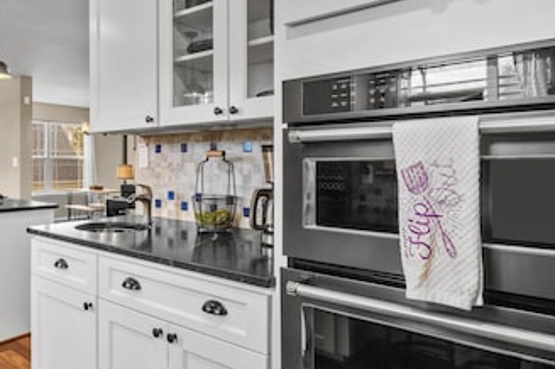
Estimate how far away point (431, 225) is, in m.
0.924
